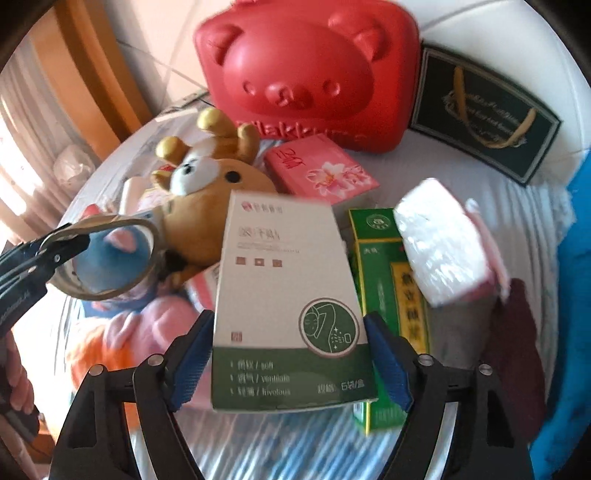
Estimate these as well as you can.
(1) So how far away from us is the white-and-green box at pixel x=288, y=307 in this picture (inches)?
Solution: Along the camera's viewing axis, the white-and-green box at pixel x=288, y=307 is 4.1 in out.
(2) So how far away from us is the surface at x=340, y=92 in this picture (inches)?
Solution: Along the camera's viewing axis, the surface at x=340, y=92 is 8.1 in out.
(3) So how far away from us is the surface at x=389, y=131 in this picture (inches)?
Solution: Along the camera's viewing axis, the surface at x=389, y=131 is 9.4 in out.
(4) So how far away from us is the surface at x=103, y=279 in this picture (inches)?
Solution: Along the camera's viewing axis, the surface at x=103, y=279 is 5.7 in out.
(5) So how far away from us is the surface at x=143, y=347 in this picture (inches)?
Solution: Along the camera's viewing axis, the surface at x=143, y=347 is 5.8 in out.
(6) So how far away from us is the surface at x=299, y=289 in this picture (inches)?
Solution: Along the camera's viewing axis, the surface at x=299, y=289 is 4.4 in out.
